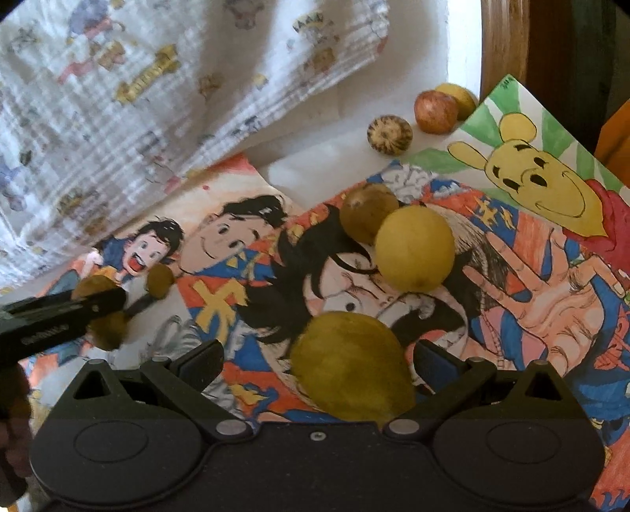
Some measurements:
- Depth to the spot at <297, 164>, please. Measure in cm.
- approx. 33 cm
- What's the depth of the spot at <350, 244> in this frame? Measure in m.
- approx. 0.24 m
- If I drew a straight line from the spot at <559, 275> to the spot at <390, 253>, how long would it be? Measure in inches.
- approx. 5 in
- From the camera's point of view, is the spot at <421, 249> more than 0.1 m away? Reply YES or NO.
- YES
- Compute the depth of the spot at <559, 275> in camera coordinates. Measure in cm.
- approx. 16 cm
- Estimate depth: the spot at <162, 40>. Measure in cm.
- approx. 17 cm
